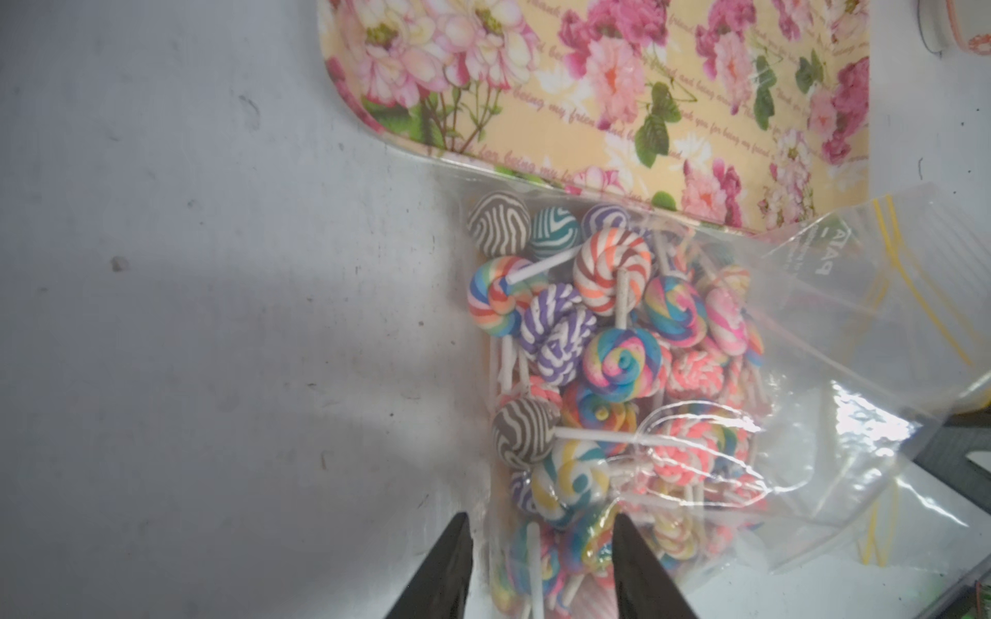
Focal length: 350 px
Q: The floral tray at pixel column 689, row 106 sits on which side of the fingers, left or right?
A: right
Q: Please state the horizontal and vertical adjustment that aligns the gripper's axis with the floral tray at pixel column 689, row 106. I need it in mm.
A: 86 to the right, 99 up
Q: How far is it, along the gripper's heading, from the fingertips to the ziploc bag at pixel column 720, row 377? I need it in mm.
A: 46
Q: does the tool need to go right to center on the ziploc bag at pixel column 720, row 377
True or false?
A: true
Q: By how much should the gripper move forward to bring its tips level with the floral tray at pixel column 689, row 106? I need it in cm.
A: 13.3
